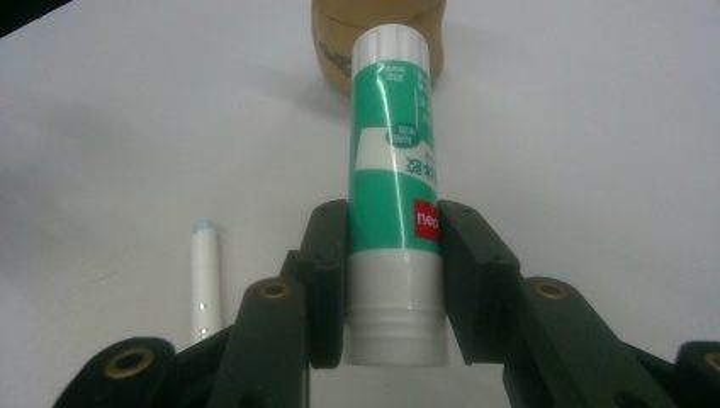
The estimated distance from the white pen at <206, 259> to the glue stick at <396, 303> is 12.9 cm.
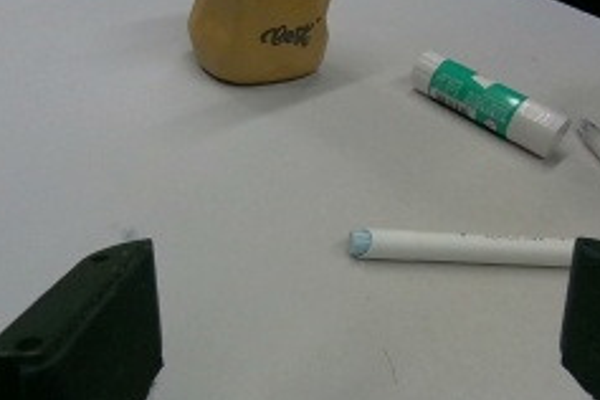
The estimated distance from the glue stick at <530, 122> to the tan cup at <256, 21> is 16.1 cm.
